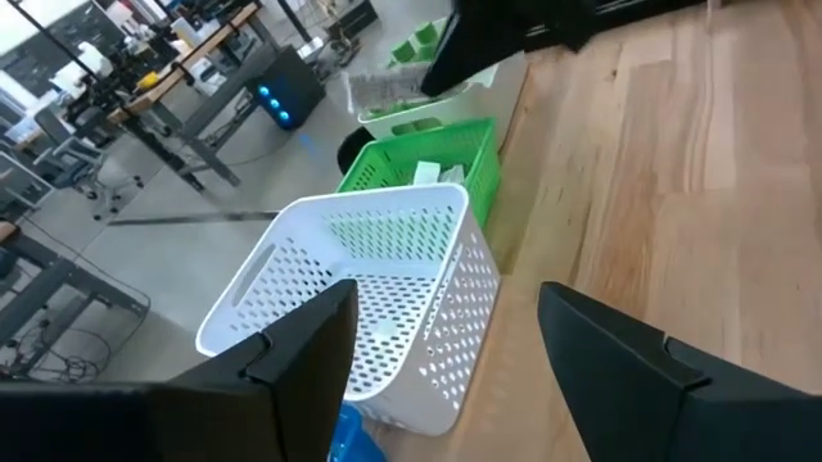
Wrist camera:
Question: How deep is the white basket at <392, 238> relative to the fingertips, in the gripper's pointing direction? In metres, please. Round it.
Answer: 0.23 m forward.

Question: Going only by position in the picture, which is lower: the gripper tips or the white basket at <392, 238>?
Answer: The gripper tips.

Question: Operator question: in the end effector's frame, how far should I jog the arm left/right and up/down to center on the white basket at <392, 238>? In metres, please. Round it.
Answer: 0.03 m left and 0.07 m down.

